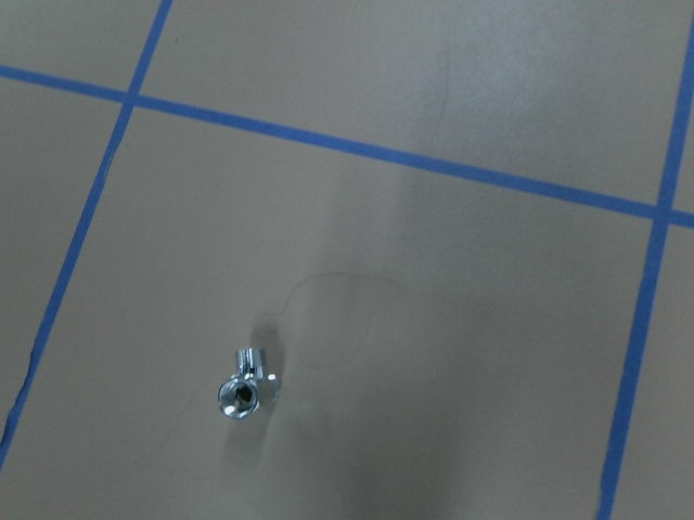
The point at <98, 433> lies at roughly 14.0 inches from the camera.
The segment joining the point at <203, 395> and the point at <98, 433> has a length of 3.2 inches.
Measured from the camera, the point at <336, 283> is 13.9 inches away.
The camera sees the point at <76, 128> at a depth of 15.7 inches.
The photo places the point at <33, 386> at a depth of 14.5 inches.
